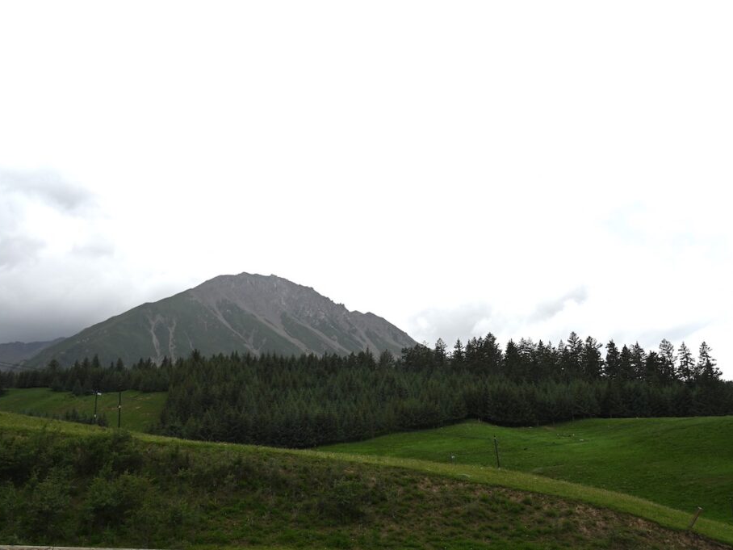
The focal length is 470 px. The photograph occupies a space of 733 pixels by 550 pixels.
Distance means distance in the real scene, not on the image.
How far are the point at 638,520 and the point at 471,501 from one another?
1070 centimetres

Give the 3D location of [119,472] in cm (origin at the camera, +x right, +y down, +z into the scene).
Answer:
(-1626, 1311, 3132)

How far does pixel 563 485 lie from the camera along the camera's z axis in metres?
36.1

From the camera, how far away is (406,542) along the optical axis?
86.6ft

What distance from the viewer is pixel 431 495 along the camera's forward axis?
104ft

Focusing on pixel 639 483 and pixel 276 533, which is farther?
pixel 639 483

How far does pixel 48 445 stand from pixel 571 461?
2701 inches

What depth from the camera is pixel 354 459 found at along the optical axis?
37533 millimetres

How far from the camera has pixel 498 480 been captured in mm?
34539

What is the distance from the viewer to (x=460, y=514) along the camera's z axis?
1169 inches

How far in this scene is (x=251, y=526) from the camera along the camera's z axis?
91.4 feet

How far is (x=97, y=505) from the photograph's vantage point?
25995 mm

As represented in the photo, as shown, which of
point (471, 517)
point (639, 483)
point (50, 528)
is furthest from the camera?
point (639, 483)

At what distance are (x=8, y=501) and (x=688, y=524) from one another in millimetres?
41727

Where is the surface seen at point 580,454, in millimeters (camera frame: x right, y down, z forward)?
(35016, 29463, 76152)

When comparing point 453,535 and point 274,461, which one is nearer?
point 453,535

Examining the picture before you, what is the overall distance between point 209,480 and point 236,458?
2623 mm

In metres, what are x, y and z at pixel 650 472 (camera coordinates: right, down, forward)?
(38.95, 27.22, 63.58)

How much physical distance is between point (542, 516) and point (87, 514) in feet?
87.4

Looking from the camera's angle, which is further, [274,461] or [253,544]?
[274,461]

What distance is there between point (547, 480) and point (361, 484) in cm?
1686

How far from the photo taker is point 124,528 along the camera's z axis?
25.8 meters

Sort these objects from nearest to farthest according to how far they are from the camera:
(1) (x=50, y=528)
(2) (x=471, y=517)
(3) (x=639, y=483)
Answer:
(1) (x=50, y=528) < (2) (x=471, y=517) < (3) (x=639, y=483)
